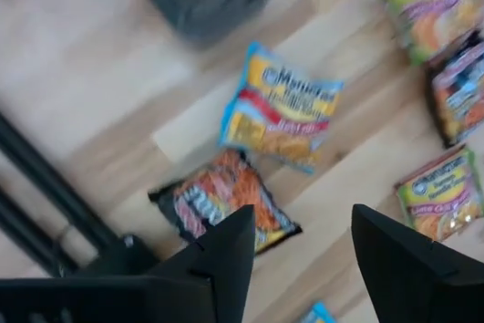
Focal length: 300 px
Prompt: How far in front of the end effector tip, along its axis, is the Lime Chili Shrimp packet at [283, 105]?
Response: Roughly 24.4 cm ahead of the tips.

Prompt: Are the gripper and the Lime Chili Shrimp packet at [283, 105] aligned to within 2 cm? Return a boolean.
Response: True

